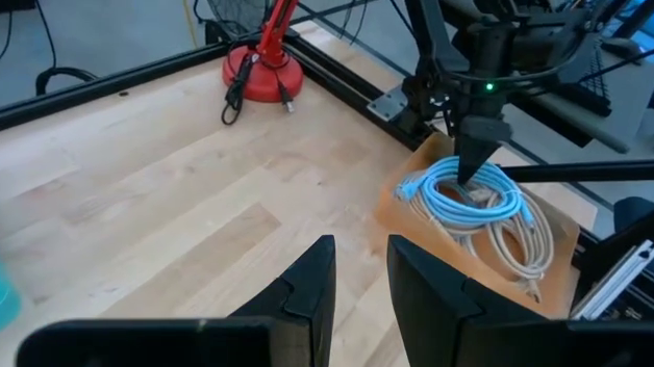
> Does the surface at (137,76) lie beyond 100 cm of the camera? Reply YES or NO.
NO.
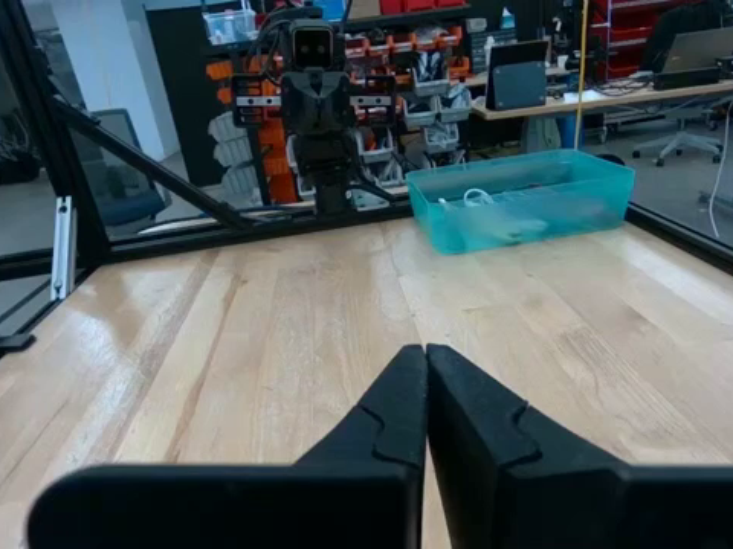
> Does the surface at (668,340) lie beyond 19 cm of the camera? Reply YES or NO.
YES.
